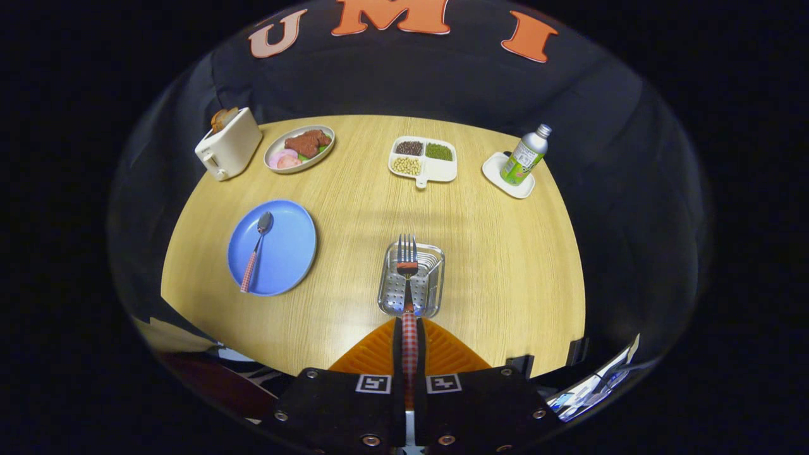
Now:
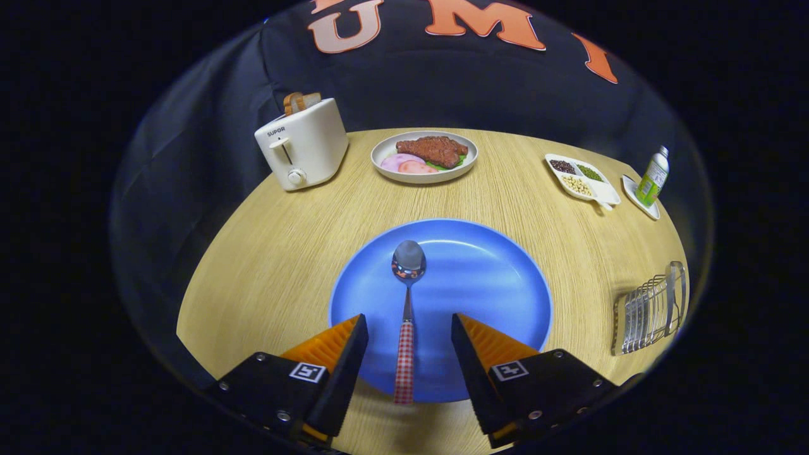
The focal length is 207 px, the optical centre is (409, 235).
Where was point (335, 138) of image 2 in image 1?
[245, 143]
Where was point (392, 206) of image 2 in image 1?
[269, 189]
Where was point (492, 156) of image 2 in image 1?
[352, 143]
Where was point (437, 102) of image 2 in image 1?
[336, 91]
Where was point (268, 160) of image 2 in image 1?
[205, 164]
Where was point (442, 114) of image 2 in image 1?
[340, 100]
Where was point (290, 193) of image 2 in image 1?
[221, 182]
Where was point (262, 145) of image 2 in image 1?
[199, 157]
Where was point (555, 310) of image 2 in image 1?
[328, 259]
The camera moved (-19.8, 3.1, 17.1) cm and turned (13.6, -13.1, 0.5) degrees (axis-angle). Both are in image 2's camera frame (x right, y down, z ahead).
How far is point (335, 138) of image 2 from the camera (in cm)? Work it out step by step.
Match in image 1: (245, 143)
Lens distortion: too large to triangulate
Depth by eye ≈ 34.5 cm
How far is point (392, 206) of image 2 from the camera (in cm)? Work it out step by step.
Match in image 1: (269, 189)
Lens distortion: too large to triangulate
Depth by eye ≈ 29.0 cm
